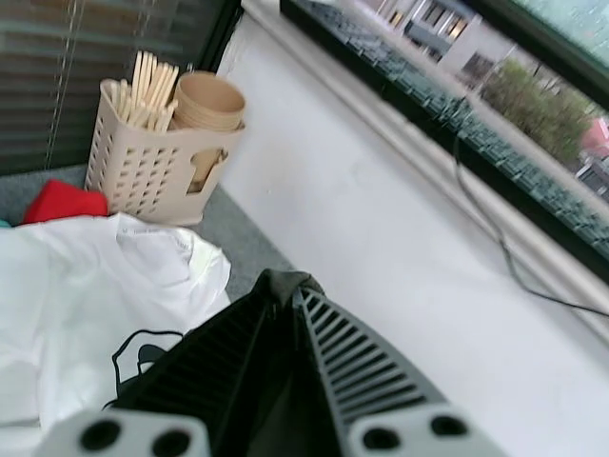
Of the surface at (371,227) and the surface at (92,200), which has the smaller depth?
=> Looks like the surface at (92,200).
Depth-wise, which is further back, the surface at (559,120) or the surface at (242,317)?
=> My answer is the surface at (559,120).
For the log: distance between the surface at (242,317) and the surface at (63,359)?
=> Around 31.8 cm, point to point.
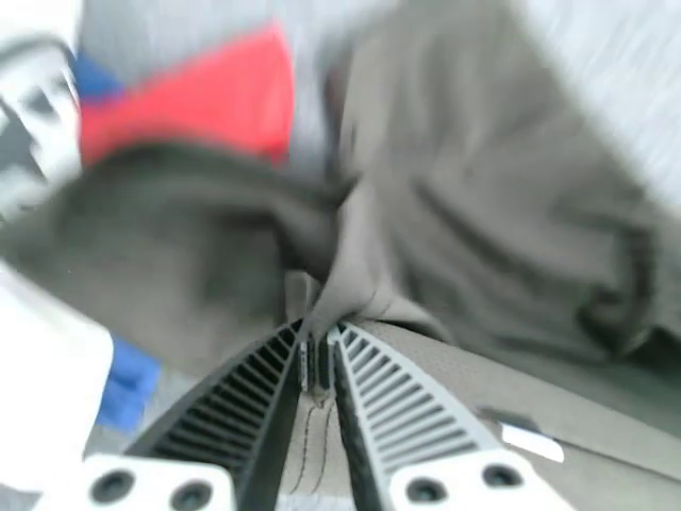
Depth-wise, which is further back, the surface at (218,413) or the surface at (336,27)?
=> My answer is the surface at (336,27).
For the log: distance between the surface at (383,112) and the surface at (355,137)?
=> Around 1.7 cm, point to point.
